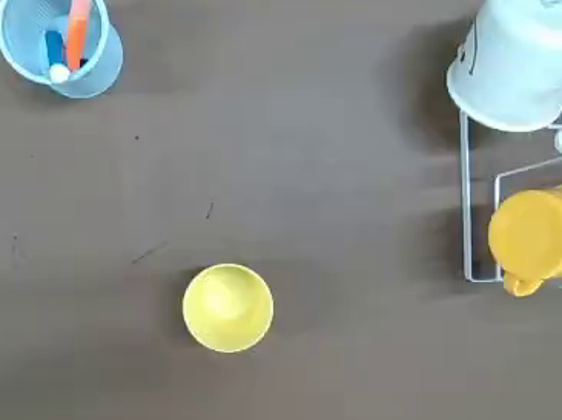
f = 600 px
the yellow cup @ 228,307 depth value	0.55 m.
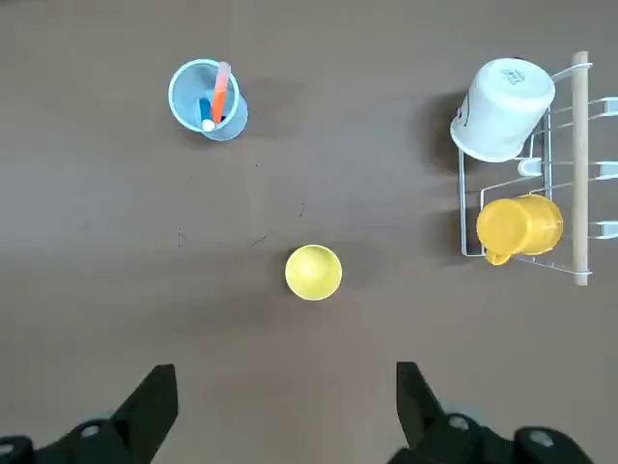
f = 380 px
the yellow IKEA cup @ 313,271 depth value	0.56 m.
